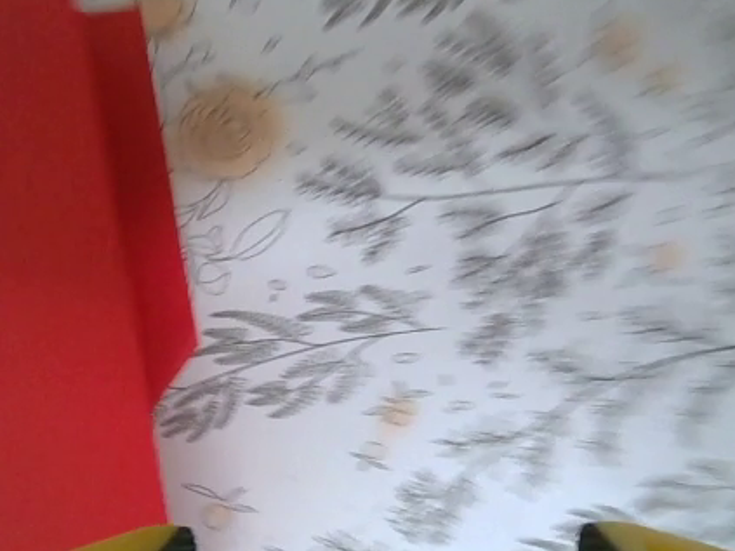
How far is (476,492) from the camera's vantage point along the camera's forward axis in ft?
0.701

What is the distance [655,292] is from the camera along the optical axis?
215mm

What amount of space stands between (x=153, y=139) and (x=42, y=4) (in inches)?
1.99

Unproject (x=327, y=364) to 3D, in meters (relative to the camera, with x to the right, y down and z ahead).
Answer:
(-0.012, 0.027, 0.206)

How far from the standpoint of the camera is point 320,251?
0.667 feet

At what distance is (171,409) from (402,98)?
0.115m

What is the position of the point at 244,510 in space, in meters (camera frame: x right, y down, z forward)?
(-0.038, 0.073, 0.206)

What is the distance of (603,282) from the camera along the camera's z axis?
0.213 m

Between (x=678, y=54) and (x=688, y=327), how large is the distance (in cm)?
8.6

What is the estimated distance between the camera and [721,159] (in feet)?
0.704

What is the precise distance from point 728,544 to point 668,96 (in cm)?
15.1

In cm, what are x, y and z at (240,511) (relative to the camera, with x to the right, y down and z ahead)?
(-3.9, 7.3, 20.6)

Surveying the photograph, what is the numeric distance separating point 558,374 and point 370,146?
92 mm

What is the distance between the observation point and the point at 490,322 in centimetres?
21.0

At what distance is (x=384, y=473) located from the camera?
8.27 inches

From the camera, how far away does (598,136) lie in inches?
8.26

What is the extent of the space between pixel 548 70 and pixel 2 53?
147 millimetres

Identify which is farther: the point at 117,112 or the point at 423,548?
the point at 423,548

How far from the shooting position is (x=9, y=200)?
15.4cm
